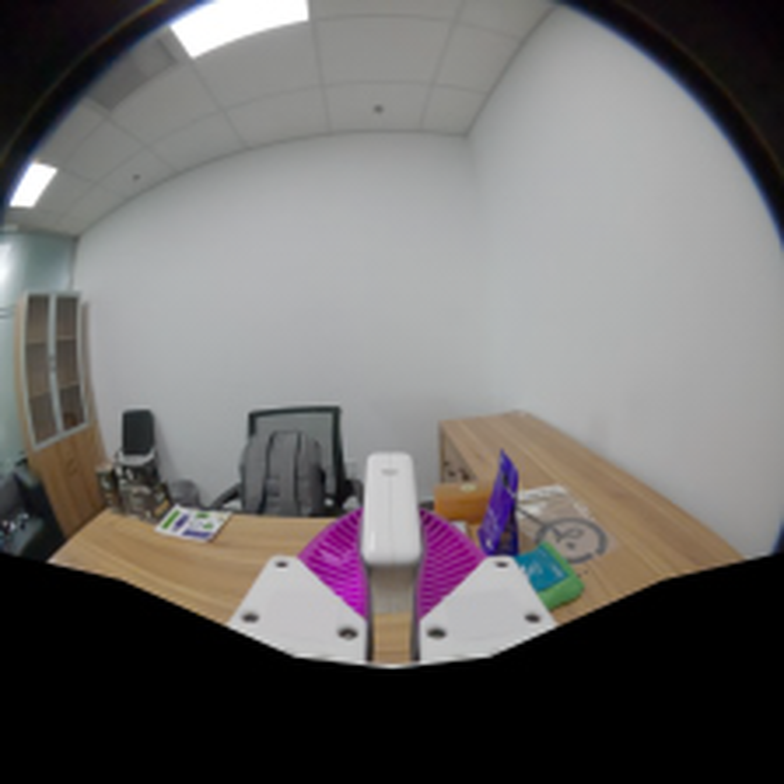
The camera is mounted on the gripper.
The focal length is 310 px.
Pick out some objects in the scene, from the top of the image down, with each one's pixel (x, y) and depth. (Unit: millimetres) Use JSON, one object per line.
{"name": "black office chair", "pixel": [320, 425], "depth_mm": 1216}
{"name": "gray backpack", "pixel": [281, 474], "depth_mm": 1036}
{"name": "orange box", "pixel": [456, 502], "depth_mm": 599}
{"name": "clear plastic bag", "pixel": [554, 516], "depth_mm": 569}
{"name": "white booklet", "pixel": [187, 523], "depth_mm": 586}
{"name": "purple snack bag", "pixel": [498, 530], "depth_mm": 470}
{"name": "green packet", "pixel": [547, 572], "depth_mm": 384}

